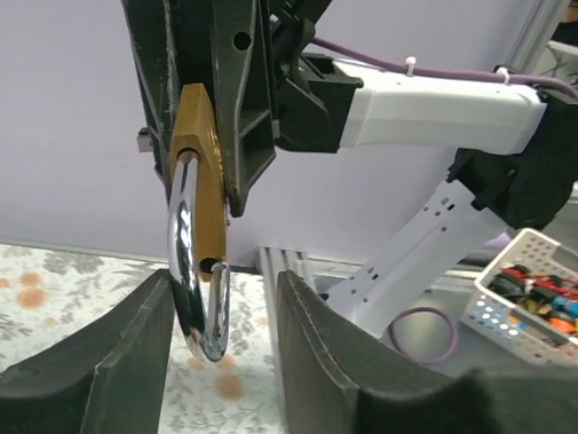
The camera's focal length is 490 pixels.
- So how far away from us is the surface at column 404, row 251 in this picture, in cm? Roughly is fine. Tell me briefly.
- Somewhere near 53 centimeters.
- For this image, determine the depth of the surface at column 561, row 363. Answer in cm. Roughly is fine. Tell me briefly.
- The surface at column 561, row 363 sits about 78 centimeters away.
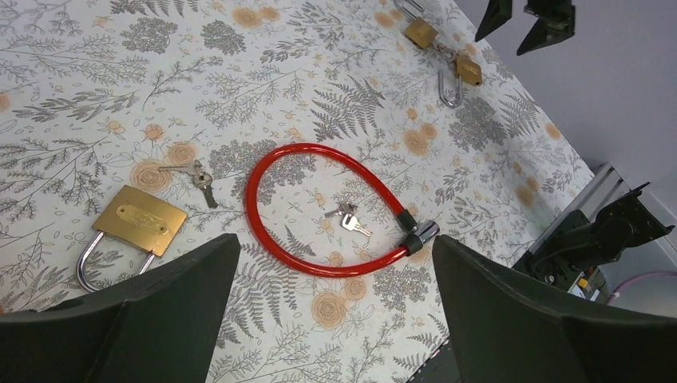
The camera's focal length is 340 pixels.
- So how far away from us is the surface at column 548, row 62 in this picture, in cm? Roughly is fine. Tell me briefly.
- Somewhere near 73 centimeters.
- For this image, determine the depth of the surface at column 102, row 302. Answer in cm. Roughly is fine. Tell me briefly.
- The surface at column 102, row 302 sits about 7 centimeters away.
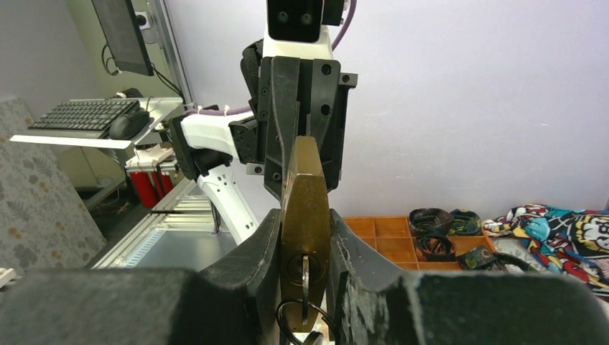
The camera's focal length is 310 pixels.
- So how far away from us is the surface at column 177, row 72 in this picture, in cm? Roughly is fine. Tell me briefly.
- Somewhere near 74 centimeters.
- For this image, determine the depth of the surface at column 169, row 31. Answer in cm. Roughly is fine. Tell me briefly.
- The surface at column 169, row 31 sits about 69 centimeters away.
